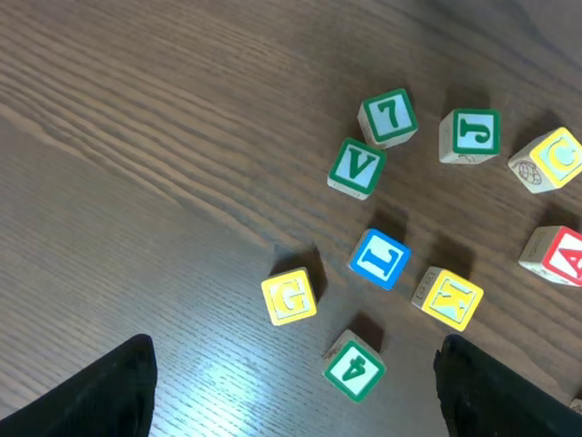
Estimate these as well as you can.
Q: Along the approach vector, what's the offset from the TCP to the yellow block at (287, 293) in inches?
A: 5.4 inches.
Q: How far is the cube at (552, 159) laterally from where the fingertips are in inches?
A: Right 6.6 inches.
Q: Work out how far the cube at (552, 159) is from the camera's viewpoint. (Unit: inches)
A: 9.8 inches.
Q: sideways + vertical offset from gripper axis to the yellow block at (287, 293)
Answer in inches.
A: Left 0.1 inches, down 3.3 inches.
